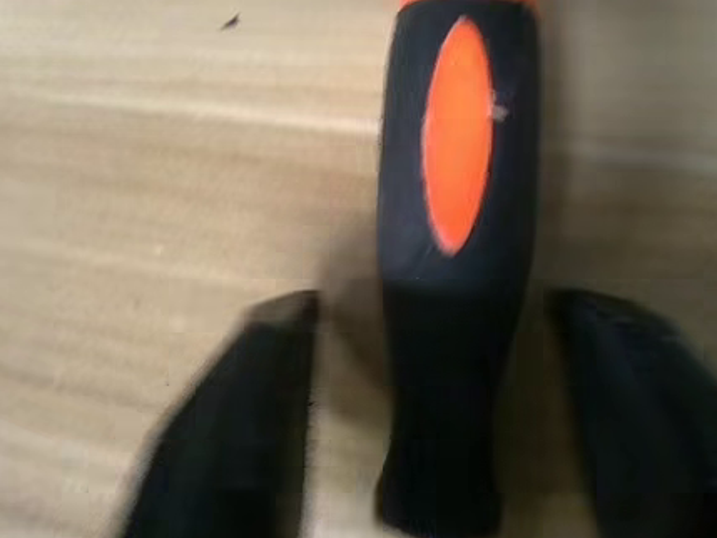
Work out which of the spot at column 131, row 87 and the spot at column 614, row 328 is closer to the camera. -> The spot at column 614, row 328
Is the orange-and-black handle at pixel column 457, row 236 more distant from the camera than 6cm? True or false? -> True
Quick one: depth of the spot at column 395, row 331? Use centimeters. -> About 10.2cm
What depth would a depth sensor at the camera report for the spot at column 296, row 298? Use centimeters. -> About 11.3cm
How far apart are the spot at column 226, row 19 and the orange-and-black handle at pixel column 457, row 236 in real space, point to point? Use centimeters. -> About 7.2cm
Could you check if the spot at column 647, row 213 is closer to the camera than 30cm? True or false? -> True
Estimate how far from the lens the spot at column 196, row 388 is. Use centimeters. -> About 8.3cm
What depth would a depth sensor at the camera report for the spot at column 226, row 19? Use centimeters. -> About 13.3cm
